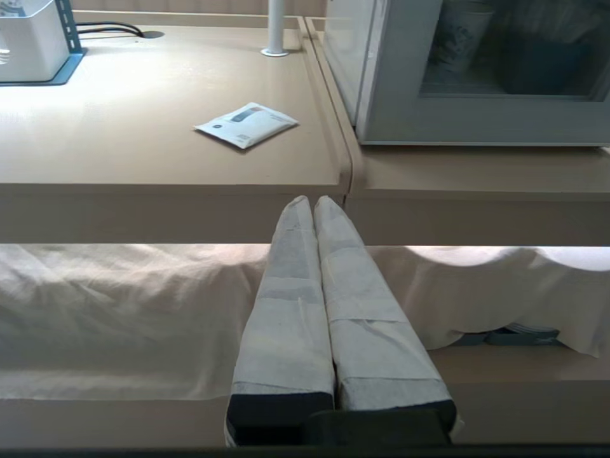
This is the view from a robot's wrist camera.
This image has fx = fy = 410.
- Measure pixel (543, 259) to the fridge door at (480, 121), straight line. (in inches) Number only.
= 15.6
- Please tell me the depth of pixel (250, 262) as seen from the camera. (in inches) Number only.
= 31.2
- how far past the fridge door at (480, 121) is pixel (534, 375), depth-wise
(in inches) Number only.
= 13.6
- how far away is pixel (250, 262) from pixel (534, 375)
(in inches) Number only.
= 26.0
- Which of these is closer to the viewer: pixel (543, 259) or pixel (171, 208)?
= pixel (171, 208)
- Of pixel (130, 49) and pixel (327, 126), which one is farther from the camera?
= pixel (130, 49)
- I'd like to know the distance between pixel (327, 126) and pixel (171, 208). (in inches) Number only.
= 9.6
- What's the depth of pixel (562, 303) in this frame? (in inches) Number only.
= 34.0
